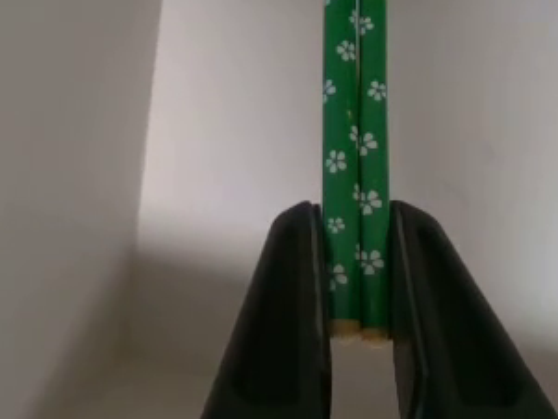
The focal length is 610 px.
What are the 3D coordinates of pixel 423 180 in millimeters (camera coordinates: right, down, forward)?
(66, -13, 273)

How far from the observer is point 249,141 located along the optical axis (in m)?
0.283

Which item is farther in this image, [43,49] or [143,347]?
[143,347]

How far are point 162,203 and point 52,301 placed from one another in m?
0.081

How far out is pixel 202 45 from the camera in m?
0.275

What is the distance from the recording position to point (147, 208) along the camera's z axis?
29.9cm

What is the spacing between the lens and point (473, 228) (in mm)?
275

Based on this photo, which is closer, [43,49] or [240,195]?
[43,49]

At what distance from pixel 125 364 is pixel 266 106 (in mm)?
148

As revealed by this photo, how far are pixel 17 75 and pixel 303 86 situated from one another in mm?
124

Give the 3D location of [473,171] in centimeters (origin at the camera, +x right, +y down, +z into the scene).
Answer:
(8.7, -1.7, 26.9)

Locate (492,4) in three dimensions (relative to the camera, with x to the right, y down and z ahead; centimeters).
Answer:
(8.9, -8.5, 25.1)

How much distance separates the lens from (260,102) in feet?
0.912

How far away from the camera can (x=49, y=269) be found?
0.226 metres

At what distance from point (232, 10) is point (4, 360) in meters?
0.168

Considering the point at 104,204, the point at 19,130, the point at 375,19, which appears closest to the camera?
the point at 375,19

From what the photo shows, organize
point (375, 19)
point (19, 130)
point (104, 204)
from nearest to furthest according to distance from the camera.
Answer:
point (375, 19)
point (19, 130)
point (104, 204)

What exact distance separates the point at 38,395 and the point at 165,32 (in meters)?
0.161

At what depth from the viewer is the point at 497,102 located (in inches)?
10.23

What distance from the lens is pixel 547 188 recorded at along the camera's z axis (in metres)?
0.265

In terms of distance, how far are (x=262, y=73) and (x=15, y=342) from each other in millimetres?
150

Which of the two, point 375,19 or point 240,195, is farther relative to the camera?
point 240,195

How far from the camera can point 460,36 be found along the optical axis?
256 millimetres
